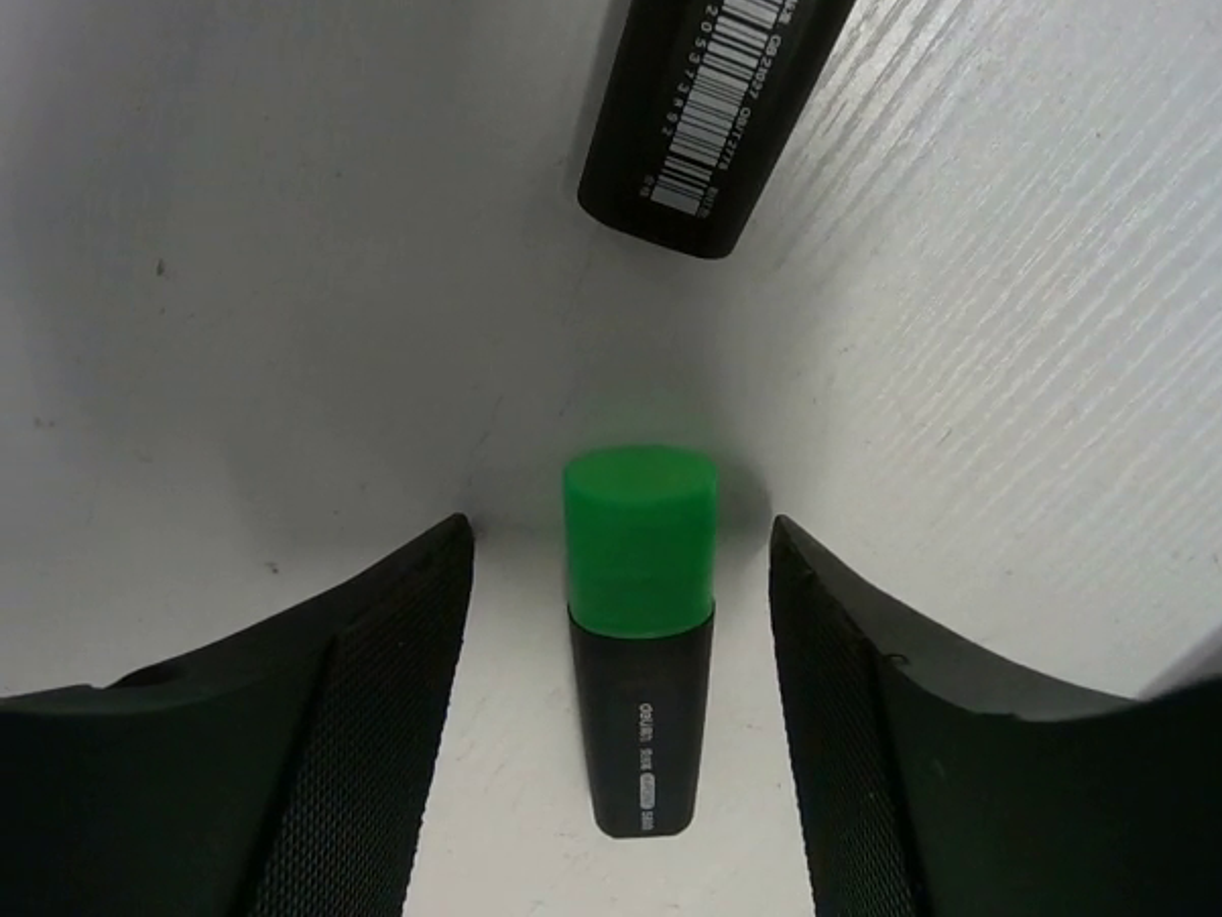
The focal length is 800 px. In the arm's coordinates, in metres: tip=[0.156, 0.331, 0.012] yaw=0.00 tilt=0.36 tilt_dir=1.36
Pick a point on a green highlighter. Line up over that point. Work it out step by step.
Green highlighter: pixel (639, 501)
Where the gripper would land: (617, 529)
Error right in the picture ≈ 0.004 m
Error up in the picture ≈ 0.017 m
Picture right, in the arm's axes = (cos(yaw), sin(yaw)) = (cos(0.00), sin(0.00)) = (1.000, 0.000)
Picture up, in the arm's axes = (-sin(yaw), cos(yaw)) = (0.000, 1.000)
Move = error right × picture right + error up × picture up = 0.004 × (1.000, 0.000) + 0.017 × (0.000, 1.000) = (0.004, 0.017) m
New position = tip + move = (0.156, 0.331) + (0.004, 0.017) = (0.160, 0.348) m
Distance to move = √(0.004² + 0.017²) = 0.017 m
Already lined up (within 0.02 m)? 0.017 < 0.02, so yes
